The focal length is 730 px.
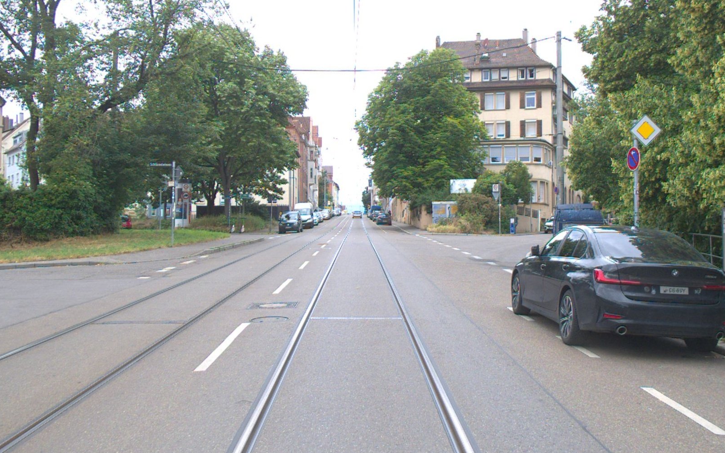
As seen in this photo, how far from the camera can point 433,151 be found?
7034 cm

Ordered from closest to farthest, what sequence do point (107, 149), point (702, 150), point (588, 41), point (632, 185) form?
point (702, 150) → point (632, 185) → point (588, 41) → point (107, 149)

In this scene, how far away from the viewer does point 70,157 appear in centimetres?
2971

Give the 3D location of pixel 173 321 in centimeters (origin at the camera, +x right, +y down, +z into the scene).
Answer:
(-271, 130, 1056)

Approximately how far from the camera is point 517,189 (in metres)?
68.6

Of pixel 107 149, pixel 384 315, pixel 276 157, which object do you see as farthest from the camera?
pixel 276 157

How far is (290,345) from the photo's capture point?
841cm

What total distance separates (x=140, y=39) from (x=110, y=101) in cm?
672

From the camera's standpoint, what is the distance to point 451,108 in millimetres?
72882

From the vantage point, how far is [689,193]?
15502 mm

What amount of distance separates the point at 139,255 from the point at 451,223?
3931 centimetres

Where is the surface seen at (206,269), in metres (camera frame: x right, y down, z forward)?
(-4.22, 1.11, 19.88)

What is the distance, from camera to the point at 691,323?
735 cm

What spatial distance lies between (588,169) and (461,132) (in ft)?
132

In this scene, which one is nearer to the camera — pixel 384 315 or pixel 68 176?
pixel 384 315

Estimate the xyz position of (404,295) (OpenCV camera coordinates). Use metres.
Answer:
(0.77, 1.20, 13.36)

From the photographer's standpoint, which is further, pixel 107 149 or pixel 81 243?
pixel 107 149

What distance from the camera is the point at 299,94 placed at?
2302 inches

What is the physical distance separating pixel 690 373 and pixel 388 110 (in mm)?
64731

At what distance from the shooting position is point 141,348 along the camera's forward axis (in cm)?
854

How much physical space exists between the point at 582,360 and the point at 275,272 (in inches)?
474

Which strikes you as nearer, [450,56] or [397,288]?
[397,288]

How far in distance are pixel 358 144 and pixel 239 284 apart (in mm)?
61597
